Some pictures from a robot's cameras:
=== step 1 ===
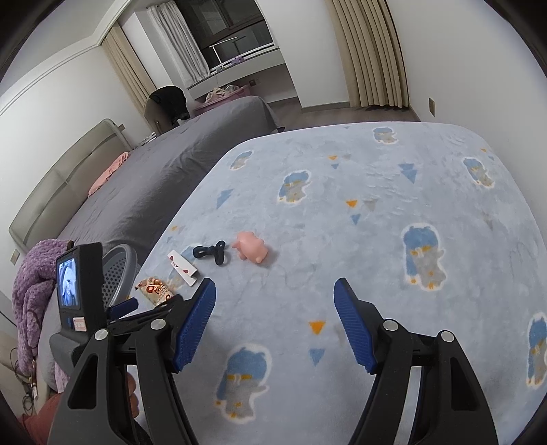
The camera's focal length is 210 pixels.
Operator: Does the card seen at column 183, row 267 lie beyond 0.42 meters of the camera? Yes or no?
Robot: No.
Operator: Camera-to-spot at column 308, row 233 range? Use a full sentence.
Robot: The z-distance from the camera to the spot at column 308, row 233 is 0.275 meters.
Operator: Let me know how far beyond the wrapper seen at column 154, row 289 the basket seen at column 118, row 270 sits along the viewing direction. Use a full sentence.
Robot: From the camera, the basket seen at column 118, row 270 is more distant than the wrapper seen at column 154, row 289 by 0.214 meters.
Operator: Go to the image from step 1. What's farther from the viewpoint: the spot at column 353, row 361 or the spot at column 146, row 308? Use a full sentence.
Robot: Given the spot at column 353, row 361 and the spot at column 146, row 308, the farther one from the lens is the spot at column 146, row 308.
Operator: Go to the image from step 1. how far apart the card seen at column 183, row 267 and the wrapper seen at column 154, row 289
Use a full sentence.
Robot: The actual distance between the card seen at column 183, row 267 and the wrapper seen at column 154, row 289 is close to 0.058 meters.
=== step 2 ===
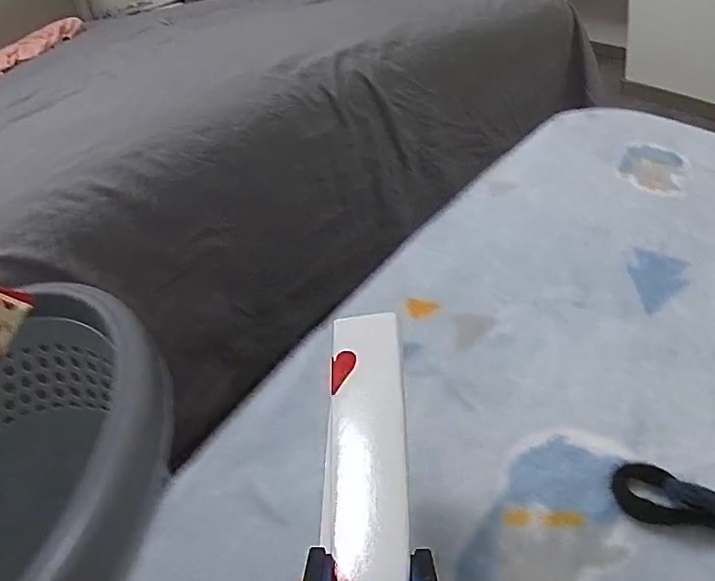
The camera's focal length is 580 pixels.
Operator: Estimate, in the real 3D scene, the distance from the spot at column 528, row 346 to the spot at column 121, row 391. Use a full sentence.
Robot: The distance from the spot at column 528, row 346 to the spot at column 121, row 391 is 0.165 meters.
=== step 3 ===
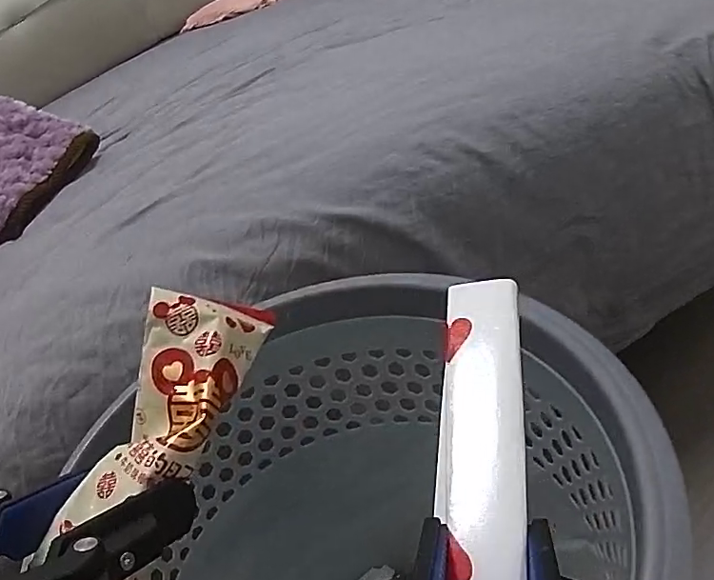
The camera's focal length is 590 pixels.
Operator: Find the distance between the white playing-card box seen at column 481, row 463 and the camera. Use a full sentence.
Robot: Seen from the camera, the white playing-card box seen at column 481, row 463 lies at a depth of 0.120 meters.
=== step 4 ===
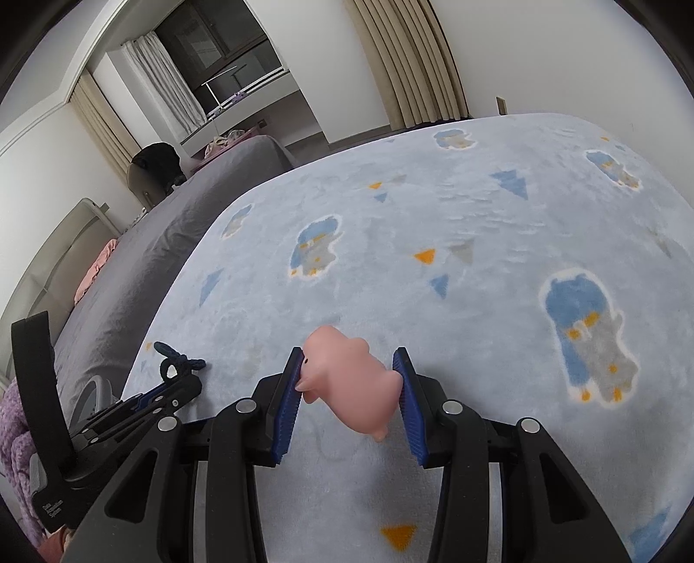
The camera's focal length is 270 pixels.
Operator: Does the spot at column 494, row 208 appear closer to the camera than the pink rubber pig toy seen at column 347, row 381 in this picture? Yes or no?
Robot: No.
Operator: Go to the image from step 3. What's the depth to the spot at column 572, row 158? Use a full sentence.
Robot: The scene depth at the spot at column 572, row 158 is 0.418 meters.
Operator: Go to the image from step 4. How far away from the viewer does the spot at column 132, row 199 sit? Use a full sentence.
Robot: The scene depth at the spot at column 132, row 199 is 2.096 meters.
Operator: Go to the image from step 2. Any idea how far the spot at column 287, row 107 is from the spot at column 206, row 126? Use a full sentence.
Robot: The spot at column 287, row 107 and the spot at column 206, row 126 sit about 0.094 meters from each other.
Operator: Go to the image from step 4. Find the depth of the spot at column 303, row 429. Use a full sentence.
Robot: Along the camera's viewing axis, the spot at column 303, row 429 is 0.139 meters out.
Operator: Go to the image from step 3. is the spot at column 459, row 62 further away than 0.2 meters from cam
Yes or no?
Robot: Yes.
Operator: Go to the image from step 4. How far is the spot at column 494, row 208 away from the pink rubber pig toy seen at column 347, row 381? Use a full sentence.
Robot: In the real scene, the spot at column 494, row 208 and the pink rubber pig toy seen at column 347, row 381 are separated by 0.182 meters, point to point.
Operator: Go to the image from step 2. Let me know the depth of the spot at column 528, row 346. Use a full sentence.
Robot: The spot at column 528, row 346 has a depth from the camera of 0.233 meters.
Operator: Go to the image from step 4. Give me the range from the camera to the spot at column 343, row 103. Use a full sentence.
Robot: From the look of it, the spot at column 343, row 103 is 1.529 meters from the camera.
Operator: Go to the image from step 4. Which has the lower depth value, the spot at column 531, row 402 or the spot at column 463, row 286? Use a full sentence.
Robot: From the camera's viewpoint, the closer of the spot at column 531, row 402 and the spot at column 463, row 286 is the spot at column 531, row 402.
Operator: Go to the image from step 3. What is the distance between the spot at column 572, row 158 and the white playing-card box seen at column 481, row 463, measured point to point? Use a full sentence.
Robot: The distance separating the spot at column 572, row 158 and the white playing-card box seen at column 481, row 463 is roughly 0.355 meters.
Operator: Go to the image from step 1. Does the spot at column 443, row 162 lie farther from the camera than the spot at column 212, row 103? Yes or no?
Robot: No.
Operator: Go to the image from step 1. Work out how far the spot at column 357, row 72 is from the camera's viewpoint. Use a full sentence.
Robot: Looking through the camera, the spot at column 357, row 72 is about 1.250 meters away.
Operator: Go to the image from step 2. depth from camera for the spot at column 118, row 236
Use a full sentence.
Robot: The distance between the lens and the spot at column 118, row 236 is 0.455 meters.
